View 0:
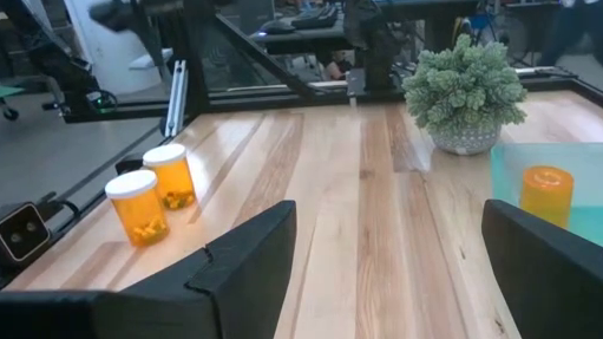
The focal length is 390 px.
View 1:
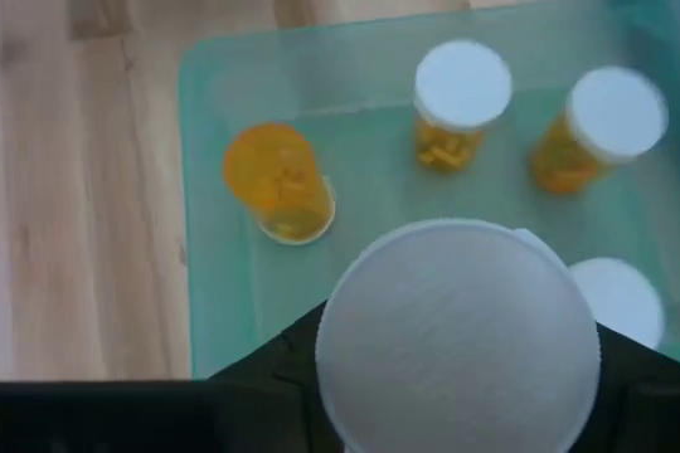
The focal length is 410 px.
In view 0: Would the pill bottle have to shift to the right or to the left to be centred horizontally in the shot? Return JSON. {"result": "right"}
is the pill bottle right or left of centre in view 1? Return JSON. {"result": "right"}
